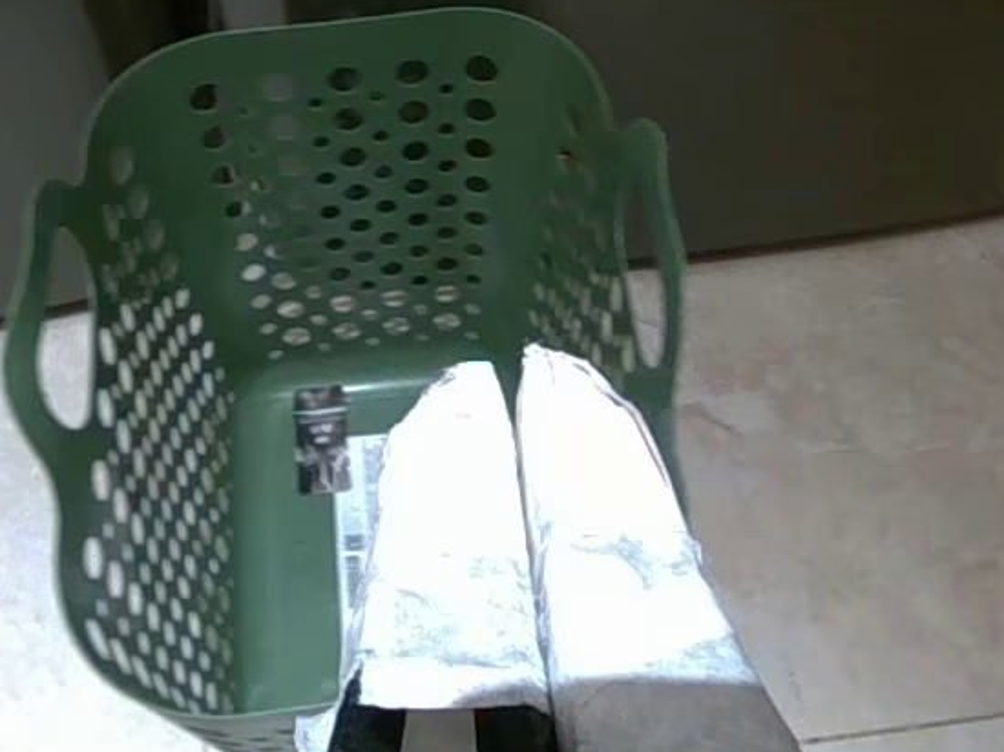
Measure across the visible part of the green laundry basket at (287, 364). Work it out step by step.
Actual size: about 37.6 cm
Edges: (59, 580), (594, 75)
Apparent size = sqrt((594 - 59)^2 + (580 - 75)^2) = 736 px
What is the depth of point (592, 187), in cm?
63.3
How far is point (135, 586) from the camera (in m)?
0.60
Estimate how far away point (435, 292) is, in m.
0.84
